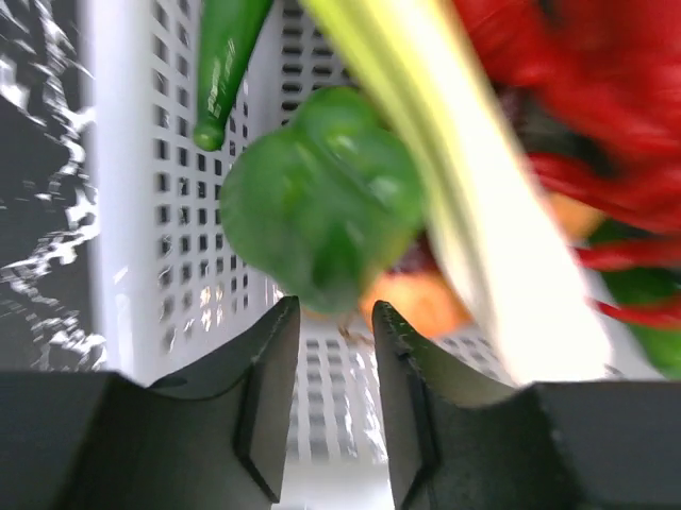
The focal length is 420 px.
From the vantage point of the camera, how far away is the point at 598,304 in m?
0.185

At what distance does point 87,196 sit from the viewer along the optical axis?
0.216m

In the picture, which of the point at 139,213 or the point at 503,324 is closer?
the point at 139,213

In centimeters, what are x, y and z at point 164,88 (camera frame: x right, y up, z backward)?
(-5.9, 5.6, -13.6)

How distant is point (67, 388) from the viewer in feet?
0.110

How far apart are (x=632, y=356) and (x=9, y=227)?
0.313 meters

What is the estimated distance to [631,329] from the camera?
18.8 centimetres

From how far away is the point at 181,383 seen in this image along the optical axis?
2.91 inches

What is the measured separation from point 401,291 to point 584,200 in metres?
0.085

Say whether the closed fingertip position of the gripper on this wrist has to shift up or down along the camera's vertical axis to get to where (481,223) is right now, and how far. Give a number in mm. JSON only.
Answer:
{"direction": "up", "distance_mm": 31}

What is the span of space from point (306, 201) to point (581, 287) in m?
0.107

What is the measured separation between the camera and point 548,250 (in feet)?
0.480

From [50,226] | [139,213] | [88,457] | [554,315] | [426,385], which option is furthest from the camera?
[50,226]

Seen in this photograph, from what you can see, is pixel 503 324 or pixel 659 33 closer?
pixel 659 33

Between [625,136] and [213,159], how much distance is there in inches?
5.87

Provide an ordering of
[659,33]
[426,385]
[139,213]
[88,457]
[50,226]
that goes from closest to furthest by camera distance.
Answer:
1. [88,457]
2. [426,385]
3. [659,33]
4. [139,213]
5. [50,226]

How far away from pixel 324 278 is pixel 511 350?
0.080 meters

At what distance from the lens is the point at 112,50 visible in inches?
4.75

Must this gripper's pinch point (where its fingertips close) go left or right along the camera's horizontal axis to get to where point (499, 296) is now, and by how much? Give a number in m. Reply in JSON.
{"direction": "right", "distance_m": 0.061}

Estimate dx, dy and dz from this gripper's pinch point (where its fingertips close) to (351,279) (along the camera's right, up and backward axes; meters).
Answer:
(0.005, 0.012, 0.000)

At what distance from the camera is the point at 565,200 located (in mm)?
186

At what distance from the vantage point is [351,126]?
132 millimetres

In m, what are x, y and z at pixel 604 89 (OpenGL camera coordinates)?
(0.076, 0.049, -0.118)

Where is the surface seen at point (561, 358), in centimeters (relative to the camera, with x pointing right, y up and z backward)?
(8.7, -3.9, -16.2)

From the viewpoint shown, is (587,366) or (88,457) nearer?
(88,457)

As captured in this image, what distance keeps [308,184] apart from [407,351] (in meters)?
0.064

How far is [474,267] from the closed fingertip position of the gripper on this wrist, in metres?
0.053
